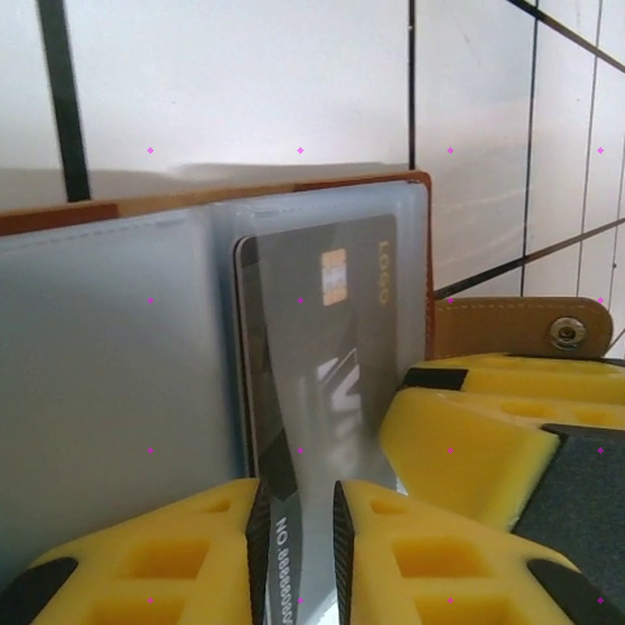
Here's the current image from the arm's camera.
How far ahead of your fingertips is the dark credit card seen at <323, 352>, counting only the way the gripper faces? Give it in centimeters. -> about 2.2 cm
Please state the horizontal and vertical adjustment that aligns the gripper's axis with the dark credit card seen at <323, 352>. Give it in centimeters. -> 0.4 cm right and 1.9 cm up
